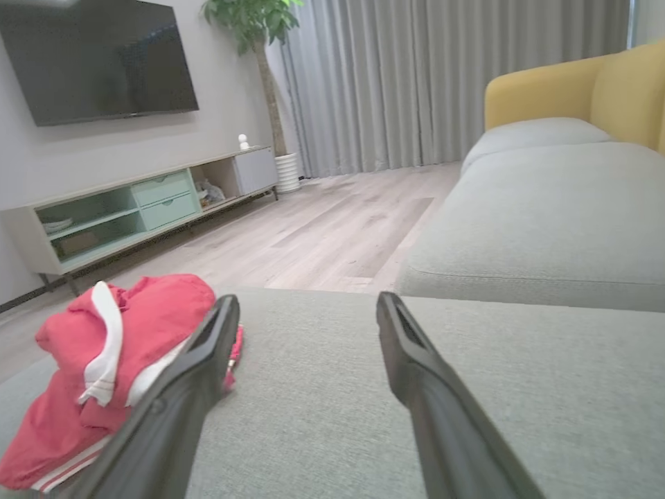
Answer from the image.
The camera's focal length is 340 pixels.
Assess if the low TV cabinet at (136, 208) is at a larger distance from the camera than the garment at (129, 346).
yes
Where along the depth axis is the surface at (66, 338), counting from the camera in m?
0.24 m
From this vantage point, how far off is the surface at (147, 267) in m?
1.94 m
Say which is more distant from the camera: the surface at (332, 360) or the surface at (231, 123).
the surface at (231, 123)
